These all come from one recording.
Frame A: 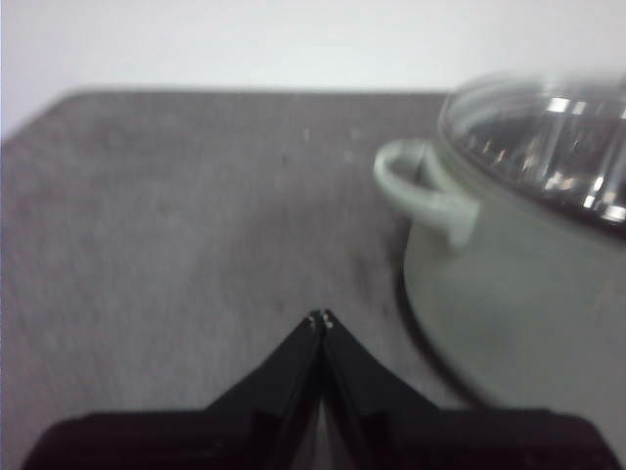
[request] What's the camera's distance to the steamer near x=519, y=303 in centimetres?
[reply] The steamer near x=519, y=303 is at a depth of 19.3 cm.
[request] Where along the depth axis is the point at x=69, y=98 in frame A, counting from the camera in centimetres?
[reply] Measured from the camera, the point at x=69, y=98 in frame A is 67.8 cm away.
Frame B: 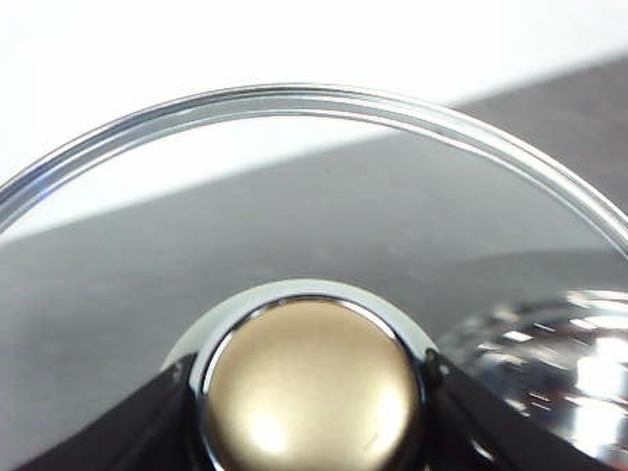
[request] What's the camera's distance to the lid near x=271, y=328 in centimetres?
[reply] The image puts the lid near x=271, y=328 at a depth of 11.8 cm.
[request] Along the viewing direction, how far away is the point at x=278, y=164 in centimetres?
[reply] The point at x=278, y=164 sits 71.0 cm from the camera.
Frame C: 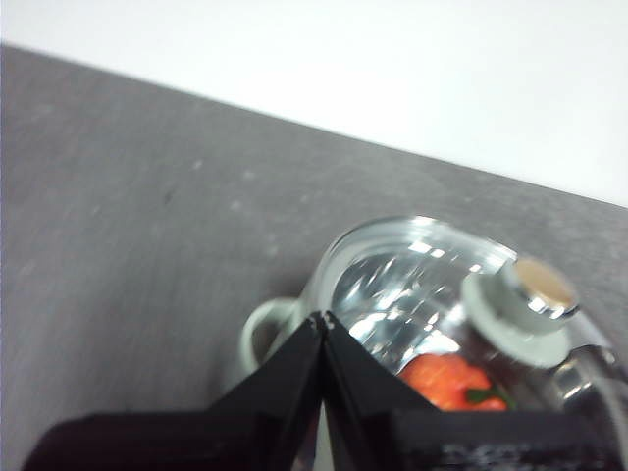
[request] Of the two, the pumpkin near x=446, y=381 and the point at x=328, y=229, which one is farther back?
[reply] Checking the pumpkin near x=446, y=381 against the point at x=328, y=229, the farther from the camera turns out to be the point at x=328, y=229.
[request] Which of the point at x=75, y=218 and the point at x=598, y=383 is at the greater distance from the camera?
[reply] Checking the point at x=75, y=218 against the point at x=598, y=383, the farther from the camera turns out to be the point at x=75, y=218.
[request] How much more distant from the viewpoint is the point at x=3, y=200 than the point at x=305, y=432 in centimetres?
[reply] The front-to-back separation from the point at x=305, y=432 back to the point at x=3, y=200 is 31.5 cm.
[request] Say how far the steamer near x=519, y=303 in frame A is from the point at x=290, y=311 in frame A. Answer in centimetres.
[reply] The point at x=290, y=311 in frame A lies at a distance from the steamer near x=519, y=303 in frame A of about 16.2 cm.
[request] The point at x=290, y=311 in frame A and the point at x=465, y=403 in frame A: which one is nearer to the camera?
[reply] Measured from the camera, the closer of the point at x=290, y=311 in frame A and the point at x=465, y=403 in frame A is the point at x=465, y=403 in frame A.
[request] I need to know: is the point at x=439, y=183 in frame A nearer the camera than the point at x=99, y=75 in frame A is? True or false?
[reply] true
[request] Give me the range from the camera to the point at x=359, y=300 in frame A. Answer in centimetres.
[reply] The point at x=359, y=300 in frame A sits 32.3 cm from the camera.
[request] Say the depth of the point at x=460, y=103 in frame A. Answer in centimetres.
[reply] The depth at the point at x=460, y=103 in frame A is 27.6 cm.
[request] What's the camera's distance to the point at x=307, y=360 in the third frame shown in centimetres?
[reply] From where the picture was taken, the point at x=307, y=360 in the third frame shown is about 10.0 cm away.
